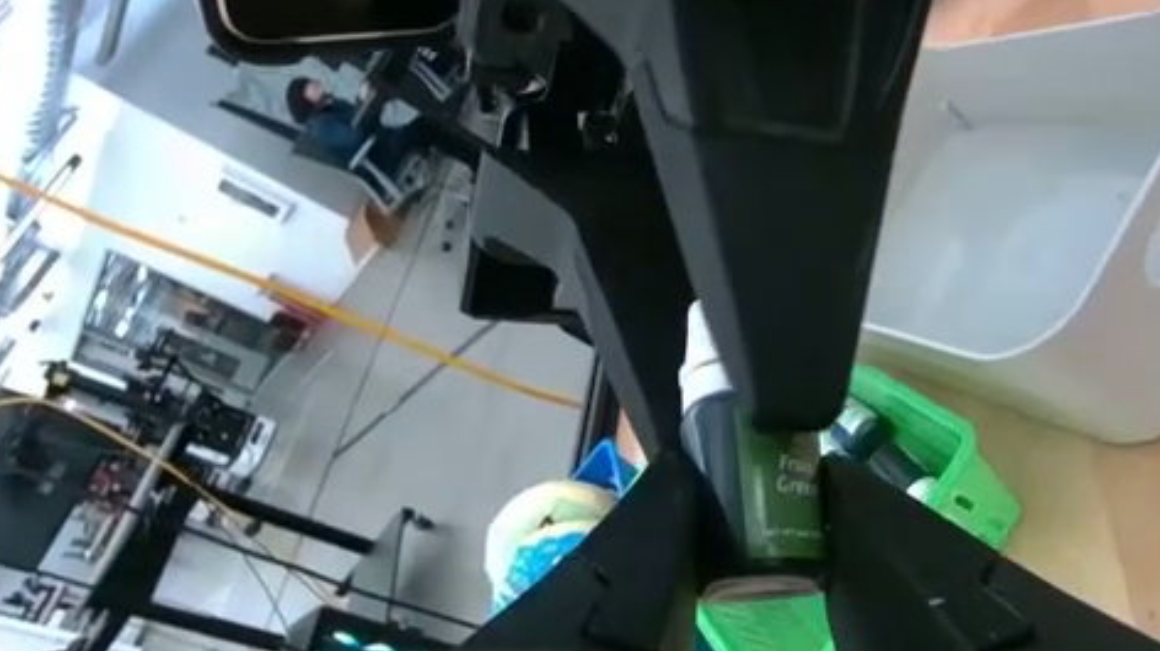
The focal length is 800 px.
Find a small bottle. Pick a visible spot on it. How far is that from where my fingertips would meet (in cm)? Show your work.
Where the fingertips would meet: pixel (753, 483), depth ≈ 11.0 cm
Small bottle: pixel (758, 463), depth ≈ 9.6 cm
Forward = object depth - fingertip depth = 9.6 - 11.0 = -1.4 cm
Right of the fingertips ≈ -0.1 cm
Down from the fingertips ≈ -0.5 cm
Straight-line distance = √(forward² + right² + down²) = √((-1.4)² + (-0.1)² + (-0.5)²) = 1.5 cm
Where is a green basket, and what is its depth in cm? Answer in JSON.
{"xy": [768, 635], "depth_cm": 29.8}
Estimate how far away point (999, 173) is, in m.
0.355
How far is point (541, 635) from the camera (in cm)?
6.1
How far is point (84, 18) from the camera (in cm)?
431.8
